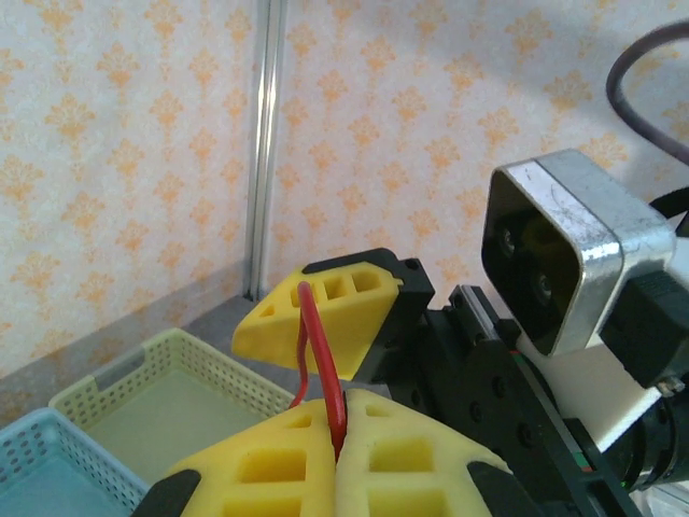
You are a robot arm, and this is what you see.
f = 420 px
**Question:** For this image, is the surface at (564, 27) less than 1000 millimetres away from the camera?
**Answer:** yes

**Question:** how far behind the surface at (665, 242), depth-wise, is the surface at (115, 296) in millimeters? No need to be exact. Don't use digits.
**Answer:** five hundred seventy-seven millimetres

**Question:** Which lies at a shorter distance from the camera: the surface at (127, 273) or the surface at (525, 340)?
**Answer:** the surface at (525, 340)

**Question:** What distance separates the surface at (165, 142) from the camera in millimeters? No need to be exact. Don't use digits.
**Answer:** six hundred forty-one millimetres

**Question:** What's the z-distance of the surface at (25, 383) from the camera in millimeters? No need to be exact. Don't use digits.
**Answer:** five hundred eighty-three millimetres

